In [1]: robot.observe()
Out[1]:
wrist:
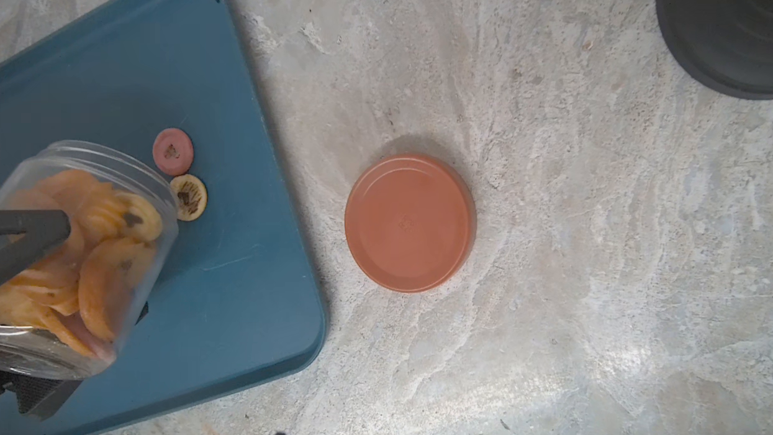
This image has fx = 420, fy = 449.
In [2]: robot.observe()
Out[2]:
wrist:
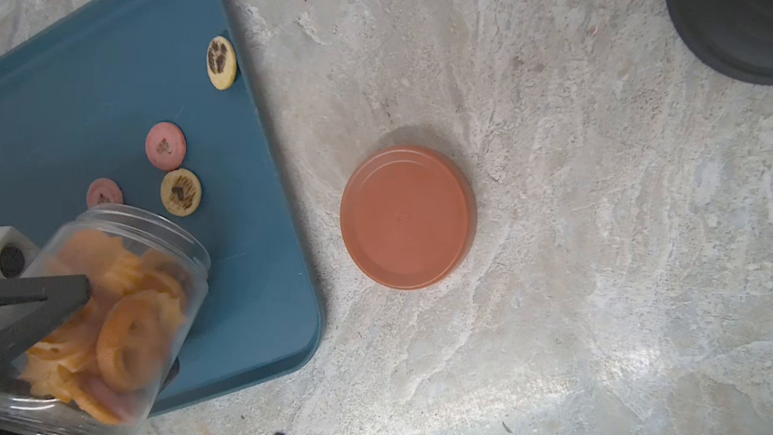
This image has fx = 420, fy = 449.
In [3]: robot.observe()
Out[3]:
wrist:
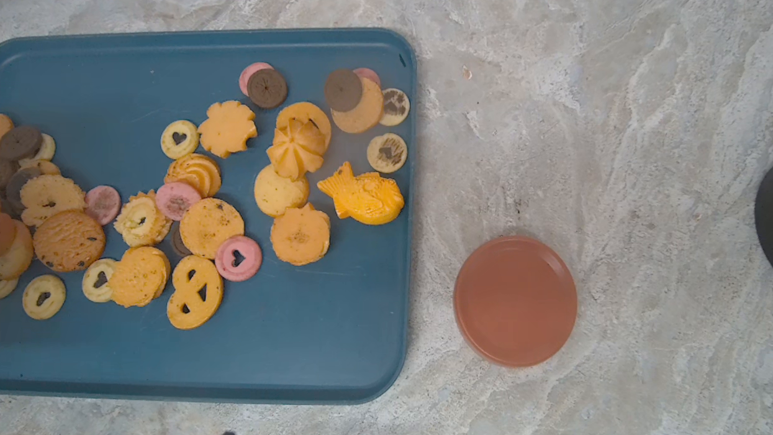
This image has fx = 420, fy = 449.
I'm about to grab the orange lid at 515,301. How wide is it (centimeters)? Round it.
8 centimetres
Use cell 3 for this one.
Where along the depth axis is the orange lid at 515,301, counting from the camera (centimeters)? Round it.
28 centimetres
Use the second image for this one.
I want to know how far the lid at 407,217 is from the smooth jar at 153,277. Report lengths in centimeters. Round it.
15 centimetres
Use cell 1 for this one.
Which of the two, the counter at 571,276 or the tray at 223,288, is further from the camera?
the tray
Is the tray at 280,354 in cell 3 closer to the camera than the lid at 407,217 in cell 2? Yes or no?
no
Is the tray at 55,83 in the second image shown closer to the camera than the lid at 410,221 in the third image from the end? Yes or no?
no
